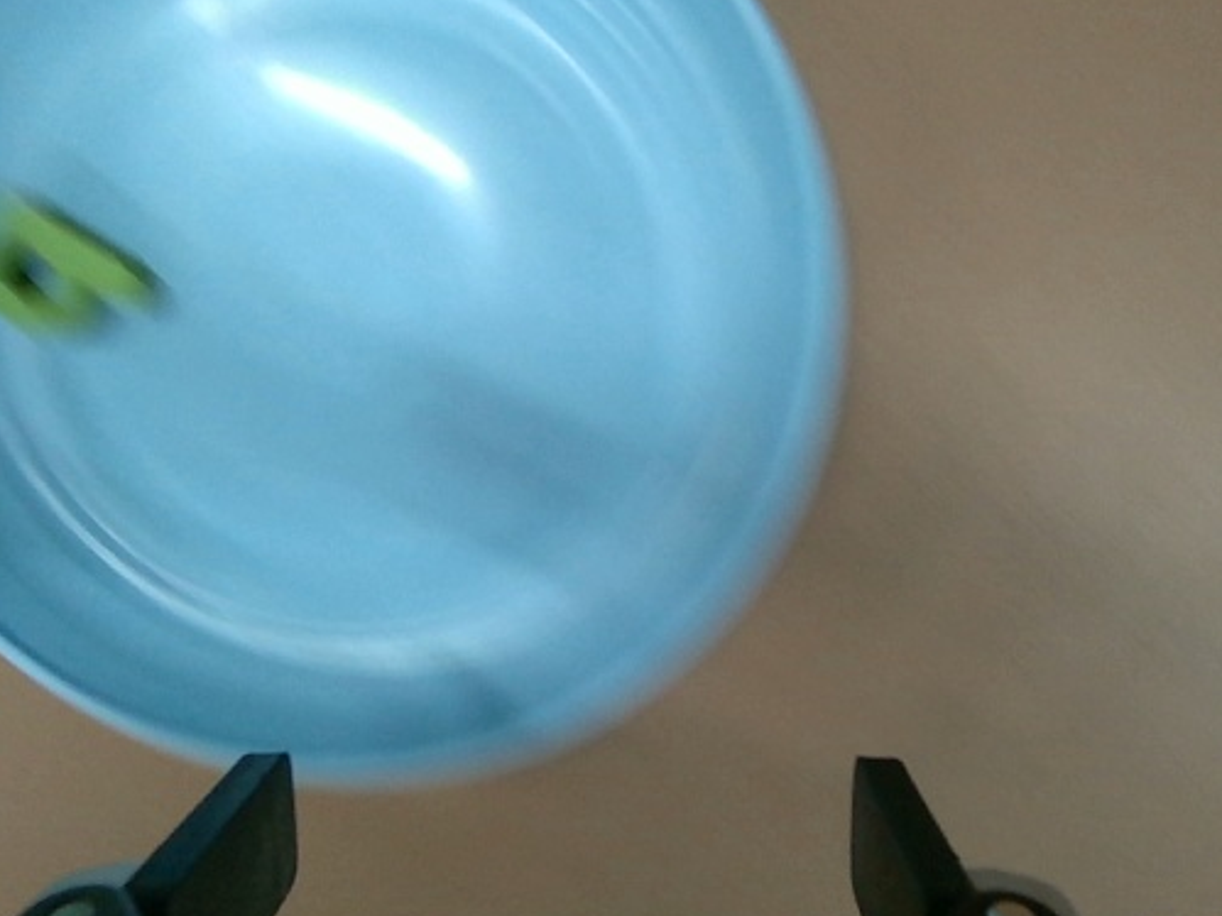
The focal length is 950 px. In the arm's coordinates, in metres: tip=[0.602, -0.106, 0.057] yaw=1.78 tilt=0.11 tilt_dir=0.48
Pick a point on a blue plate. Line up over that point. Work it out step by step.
Blue plate: at (437, 434)
Going straight down, the gripper lands at: (578, 707)
Offset right in the image: about -0.030 m
Offset up in the image: about 0.057 m
Image right, in the arm's axes = (cos(yaw), sin(yaw)) = (cos(1.78), sin(1.78)) = (-0.208, 0.978)
Image up, in the arm's axes = (-sin(yaw), cos(yaw)) = (-0.978, -0.208)
Move = offset right * image right + offset up * image up = -0.030 * (-0.208, 0.978) + 0.057 * (-0.978, -0.208) = (-0.050, -0.041) m
Goal = tip + move = (0.602, -0.106) + (-0.050, -0.041) = (0.552, -0.147) m
Distance to move = sqrt((-0.050)^2 + (-0.041)^2) = 0.065 m
Lined up before moving (within 0.02 m)? 0.065 >= 0.02, so no
